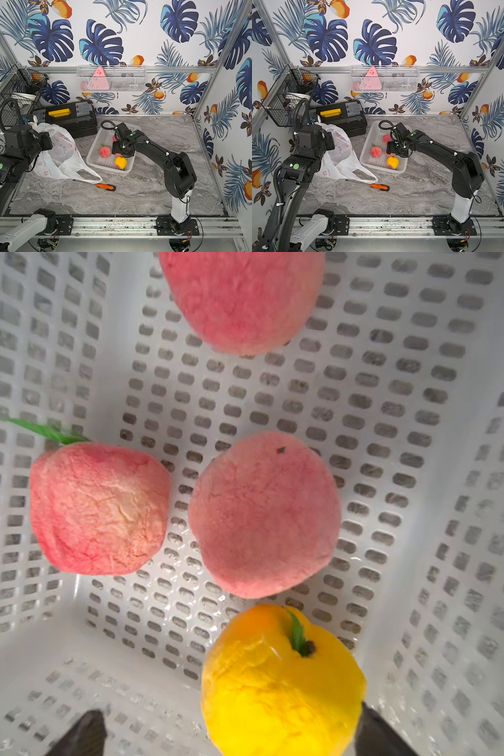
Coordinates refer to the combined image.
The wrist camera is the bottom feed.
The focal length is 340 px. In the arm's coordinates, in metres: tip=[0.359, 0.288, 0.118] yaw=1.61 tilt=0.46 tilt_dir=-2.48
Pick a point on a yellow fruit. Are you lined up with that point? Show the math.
Yellow fruit: pixel (282, 697)
Going straight down, the gripper lands at: (265, 659)
Offset right in the image: about 0.009 m
Offset up in the image: about -0.011 m
Image right, in the arm's axes = (cos(yaw), sin(yaw)) = (cos(1.61), sin(1.61)) = (-0.039, 0.999)
Image up, in the arm's axes = (-sin(yaw), cos(yaw)) = (-0.999, -0.039)
Move = offset right * image right + offset up * image up = 0.009 * (-0.039, 0.999) + (-0.011) * (-0.999, -0.039) = (0.011, 0.009) m
Target = tip + move = (0.359, 0.288) + (0.011, 0.009) = (0.370, 0.297) m
Length of the move = sqrt(0.011^2 + 0.009^2) = 0.014 m
Lined up (within 0.02 m)? 0.014 < 0.02, so yes
